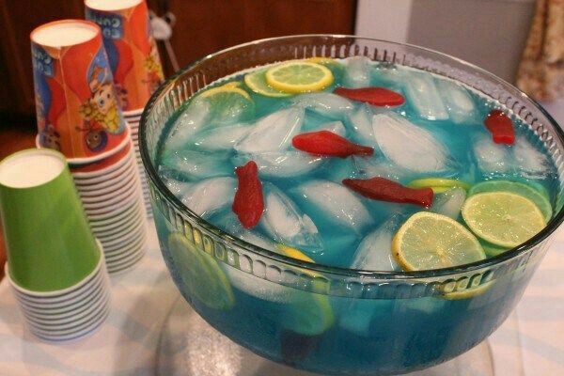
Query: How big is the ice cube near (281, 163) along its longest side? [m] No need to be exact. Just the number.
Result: 0.06
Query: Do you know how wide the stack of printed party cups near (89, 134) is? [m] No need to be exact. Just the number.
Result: 0.07
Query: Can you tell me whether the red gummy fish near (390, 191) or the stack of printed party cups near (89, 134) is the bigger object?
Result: stack of printed party cups
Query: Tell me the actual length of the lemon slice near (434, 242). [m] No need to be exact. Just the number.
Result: 0.05
